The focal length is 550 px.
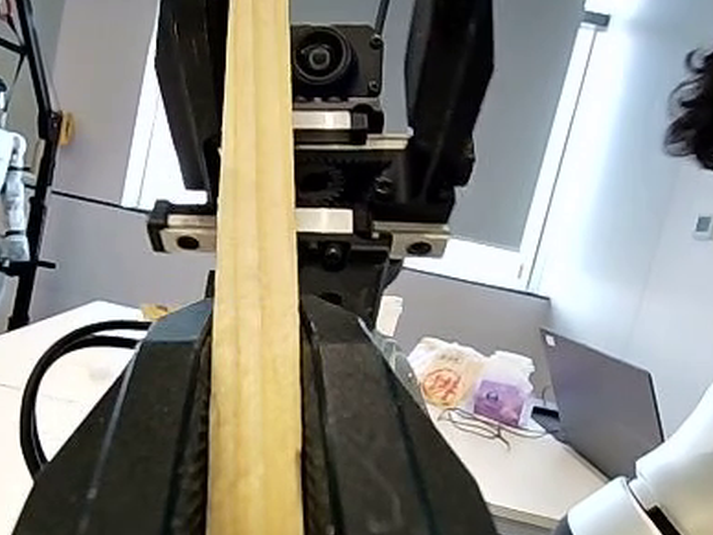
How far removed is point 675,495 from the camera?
1.002ft

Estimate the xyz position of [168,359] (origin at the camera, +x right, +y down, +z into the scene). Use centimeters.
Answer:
(-2.5, 1.2, 7.0)

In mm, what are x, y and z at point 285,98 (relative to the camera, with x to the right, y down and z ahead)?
(-13, -32, 104)

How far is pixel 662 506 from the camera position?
0.308 m

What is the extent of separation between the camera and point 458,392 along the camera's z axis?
3.908 ft

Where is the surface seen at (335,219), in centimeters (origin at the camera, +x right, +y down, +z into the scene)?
(-0.6, -1.4, 15.9)

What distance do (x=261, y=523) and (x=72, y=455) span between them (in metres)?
0.024

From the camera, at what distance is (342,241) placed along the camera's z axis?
16.1 cm

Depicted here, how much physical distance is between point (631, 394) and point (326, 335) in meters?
0.924

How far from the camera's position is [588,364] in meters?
0.992

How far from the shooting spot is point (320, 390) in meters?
0.069

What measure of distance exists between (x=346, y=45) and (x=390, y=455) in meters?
0.171

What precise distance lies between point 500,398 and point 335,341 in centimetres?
117.2

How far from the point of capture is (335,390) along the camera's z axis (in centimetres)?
6.8

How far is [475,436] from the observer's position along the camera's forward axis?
1.064m

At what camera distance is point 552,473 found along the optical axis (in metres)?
0.980

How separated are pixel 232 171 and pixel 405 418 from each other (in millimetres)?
49
